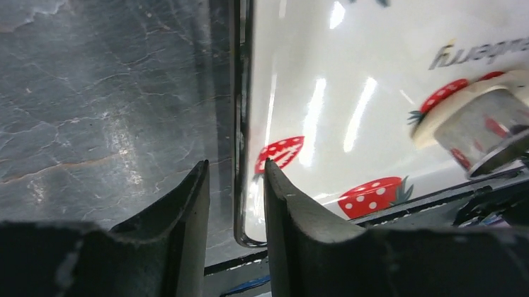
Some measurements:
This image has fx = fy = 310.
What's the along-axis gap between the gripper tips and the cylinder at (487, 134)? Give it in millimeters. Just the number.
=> 40
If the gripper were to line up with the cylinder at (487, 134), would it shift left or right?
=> right
